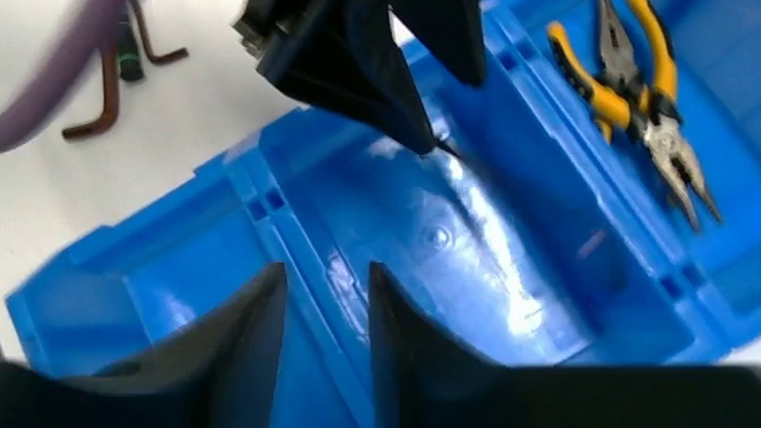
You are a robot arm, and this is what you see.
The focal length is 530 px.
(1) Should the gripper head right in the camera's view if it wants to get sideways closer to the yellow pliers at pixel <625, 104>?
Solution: yes
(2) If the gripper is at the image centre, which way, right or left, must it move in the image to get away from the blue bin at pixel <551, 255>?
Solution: left
